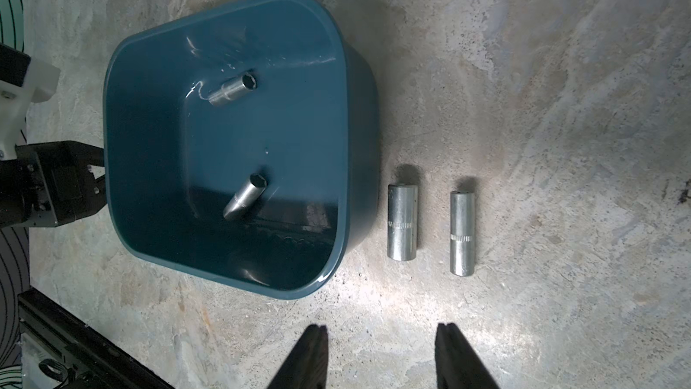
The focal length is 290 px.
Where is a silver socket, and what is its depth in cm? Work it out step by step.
Location: (402, 195)
Edge pixels: (402, 261), (403, 185)
Span in the image = √((403 - 402)² + (261 - 185)²) = 76 px
Real span ≈ 4.6 cm
Distance = focal length · real span / span in the image = 290 · 4.6 / 76 = 17.6 cm
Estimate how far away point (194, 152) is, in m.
0.284
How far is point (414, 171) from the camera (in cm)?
19.6
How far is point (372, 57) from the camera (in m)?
0.202
